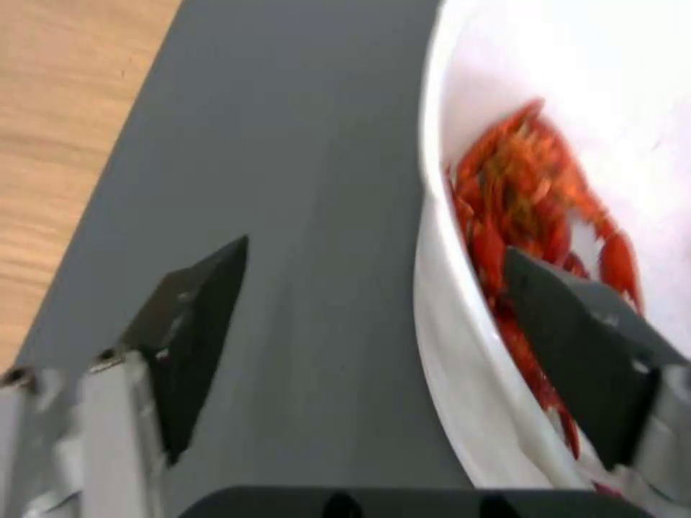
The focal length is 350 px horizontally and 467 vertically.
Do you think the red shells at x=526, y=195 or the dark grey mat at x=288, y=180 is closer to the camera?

the red shells

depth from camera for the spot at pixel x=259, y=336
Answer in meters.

0.167 meters

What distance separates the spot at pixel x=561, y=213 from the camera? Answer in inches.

6.7 inches

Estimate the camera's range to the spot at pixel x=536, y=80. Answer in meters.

0.188 meters

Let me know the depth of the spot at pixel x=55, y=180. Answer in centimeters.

18.1 centimeters

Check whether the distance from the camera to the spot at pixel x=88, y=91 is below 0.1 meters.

nope

